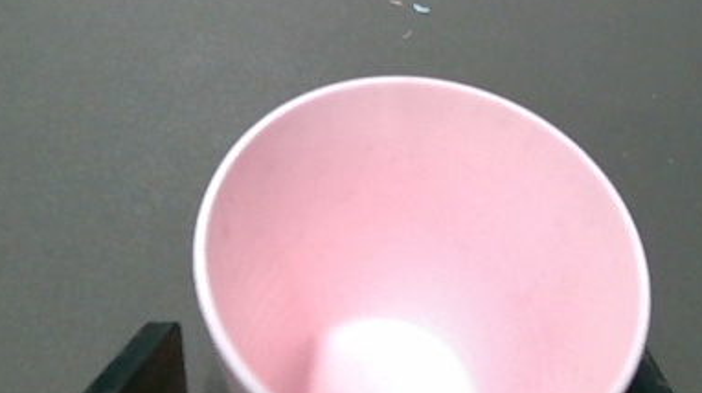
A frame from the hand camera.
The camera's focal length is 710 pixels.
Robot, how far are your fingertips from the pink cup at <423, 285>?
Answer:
20 millimetres.
